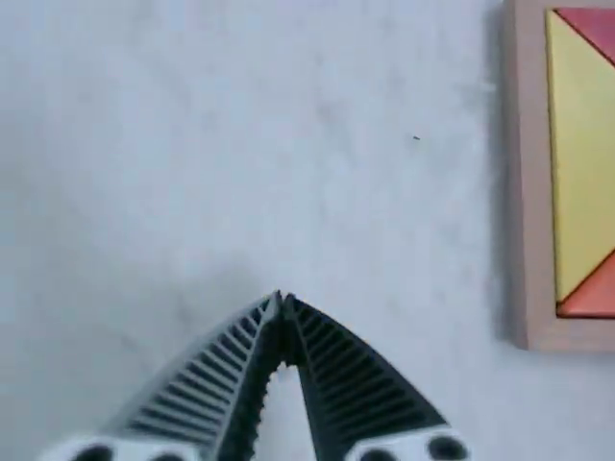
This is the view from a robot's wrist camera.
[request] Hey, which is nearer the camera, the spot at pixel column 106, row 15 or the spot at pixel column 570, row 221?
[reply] The spot at pixel column 570, row 221
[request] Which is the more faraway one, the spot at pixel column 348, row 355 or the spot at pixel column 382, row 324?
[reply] The spot at pixel column 382, row 324
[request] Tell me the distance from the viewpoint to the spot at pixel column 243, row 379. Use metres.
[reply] 0.091 metres
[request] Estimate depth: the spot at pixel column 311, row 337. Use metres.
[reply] 0.103 metres
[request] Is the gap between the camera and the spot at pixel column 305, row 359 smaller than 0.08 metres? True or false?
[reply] False
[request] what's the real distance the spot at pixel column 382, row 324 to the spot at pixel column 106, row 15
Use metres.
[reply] 0.138 metres
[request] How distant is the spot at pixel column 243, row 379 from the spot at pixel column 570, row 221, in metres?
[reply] 0.100 metres
